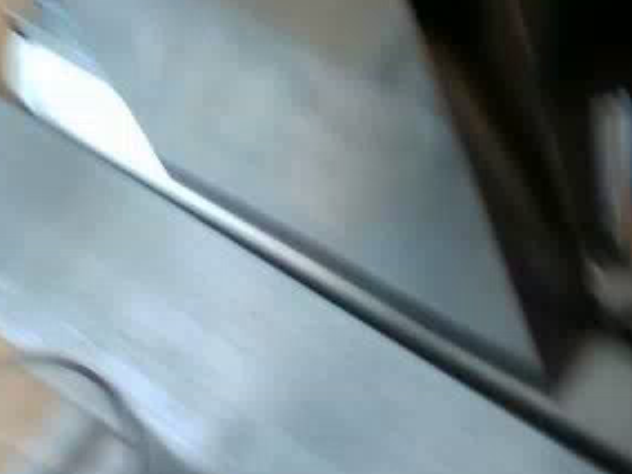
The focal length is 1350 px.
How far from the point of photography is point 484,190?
22.5 centimetres

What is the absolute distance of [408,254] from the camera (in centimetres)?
27.6

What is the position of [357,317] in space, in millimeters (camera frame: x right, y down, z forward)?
(9, 18, 307)

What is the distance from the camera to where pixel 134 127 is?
34.1 centimetres

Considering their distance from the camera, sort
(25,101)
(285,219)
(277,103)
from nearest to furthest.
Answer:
1. (277,103)
2. (285,219)
3. (25,101)

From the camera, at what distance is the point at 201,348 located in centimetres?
31.0

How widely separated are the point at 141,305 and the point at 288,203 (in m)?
0.045

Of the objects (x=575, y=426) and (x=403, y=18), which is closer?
(x=403, y=18)

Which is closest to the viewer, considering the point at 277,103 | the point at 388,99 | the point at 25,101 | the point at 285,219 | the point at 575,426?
the point at 388,99

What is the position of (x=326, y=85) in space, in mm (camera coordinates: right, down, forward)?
(2, -26, 230)

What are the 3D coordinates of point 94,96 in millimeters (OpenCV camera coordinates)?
(-56, -36, 351)

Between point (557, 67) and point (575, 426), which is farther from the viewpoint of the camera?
point (575, 426)

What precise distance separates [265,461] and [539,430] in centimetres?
6.0

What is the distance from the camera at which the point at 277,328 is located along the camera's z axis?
30.7cm

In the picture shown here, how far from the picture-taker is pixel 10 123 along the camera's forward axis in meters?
0.353

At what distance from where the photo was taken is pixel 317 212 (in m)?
0.293

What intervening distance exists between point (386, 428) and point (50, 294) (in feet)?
0.299

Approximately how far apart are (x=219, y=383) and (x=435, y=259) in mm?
65

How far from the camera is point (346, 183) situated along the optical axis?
0.870ft

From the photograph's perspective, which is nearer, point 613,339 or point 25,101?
point 613,339

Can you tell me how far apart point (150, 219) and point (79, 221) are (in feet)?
0.061

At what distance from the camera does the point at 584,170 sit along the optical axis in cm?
22.8
